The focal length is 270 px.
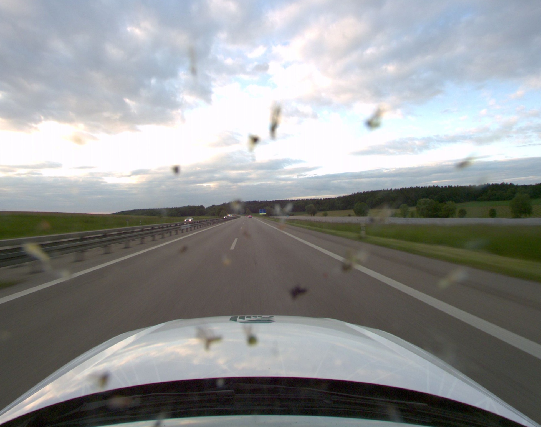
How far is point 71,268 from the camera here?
26.3ft

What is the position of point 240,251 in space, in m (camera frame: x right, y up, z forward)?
(-1.35, -1.63, 11.53)

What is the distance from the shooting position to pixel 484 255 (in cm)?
967

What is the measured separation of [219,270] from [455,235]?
33.4 feet

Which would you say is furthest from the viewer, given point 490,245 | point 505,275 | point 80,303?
point 490,245

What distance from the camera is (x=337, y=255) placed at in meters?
10.2

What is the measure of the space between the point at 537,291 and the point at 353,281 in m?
3.22

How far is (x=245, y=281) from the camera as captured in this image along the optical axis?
248 inches

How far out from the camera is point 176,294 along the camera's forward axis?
5230mm

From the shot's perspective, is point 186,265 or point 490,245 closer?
point 186,265

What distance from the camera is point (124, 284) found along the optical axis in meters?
6.01

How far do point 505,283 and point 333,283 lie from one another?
3.61 m

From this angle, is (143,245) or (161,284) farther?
(143,245)

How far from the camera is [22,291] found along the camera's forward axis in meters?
5.31

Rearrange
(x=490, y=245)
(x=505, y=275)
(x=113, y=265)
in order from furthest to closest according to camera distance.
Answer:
(x=490, y=245), (x=113, y=265), (x=505, y=275)

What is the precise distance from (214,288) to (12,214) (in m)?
47.5

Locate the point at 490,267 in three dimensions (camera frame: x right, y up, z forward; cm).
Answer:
(579, -142, 771)

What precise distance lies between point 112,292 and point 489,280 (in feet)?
26.9

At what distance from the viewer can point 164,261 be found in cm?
918

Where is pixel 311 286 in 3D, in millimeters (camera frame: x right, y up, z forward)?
(854, -1545, 5891)

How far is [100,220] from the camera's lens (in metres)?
50.5

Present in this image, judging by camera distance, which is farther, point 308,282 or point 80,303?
point 308,282

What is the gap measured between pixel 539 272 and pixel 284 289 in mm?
6112
